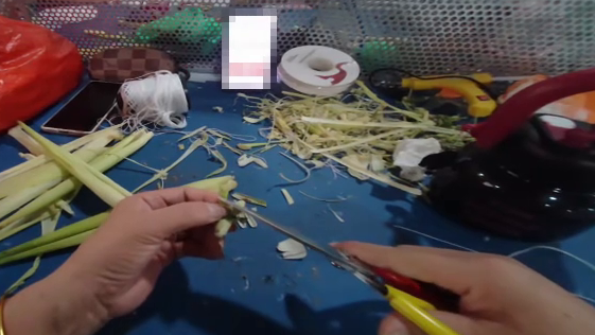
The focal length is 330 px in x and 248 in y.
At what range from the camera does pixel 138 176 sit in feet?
1.140

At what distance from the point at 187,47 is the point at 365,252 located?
498 mm

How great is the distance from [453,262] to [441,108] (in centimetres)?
39.1

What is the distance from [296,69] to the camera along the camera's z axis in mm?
480

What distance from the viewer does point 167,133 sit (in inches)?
16.22

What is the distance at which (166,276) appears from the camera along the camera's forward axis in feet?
0.920

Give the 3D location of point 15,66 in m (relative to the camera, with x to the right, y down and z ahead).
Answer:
(-0.335, -0.159, 0.299)

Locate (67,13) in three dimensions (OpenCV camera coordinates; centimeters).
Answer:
(-59.5, -54.6, 67.3)

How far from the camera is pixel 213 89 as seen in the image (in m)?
0.526

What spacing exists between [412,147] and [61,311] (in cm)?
38.0

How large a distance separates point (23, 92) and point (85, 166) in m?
0.171

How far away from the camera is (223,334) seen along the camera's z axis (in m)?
0.266

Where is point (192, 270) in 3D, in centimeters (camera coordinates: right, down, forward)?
(-9.0, 11.7, 29.2)

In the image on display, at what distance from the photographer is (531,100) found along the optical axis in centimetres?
30.4

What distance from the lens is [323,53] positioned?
1.690 feet

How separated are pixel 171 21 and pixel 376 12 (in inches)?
14.04

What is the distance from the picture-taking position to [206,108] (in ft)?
1.563
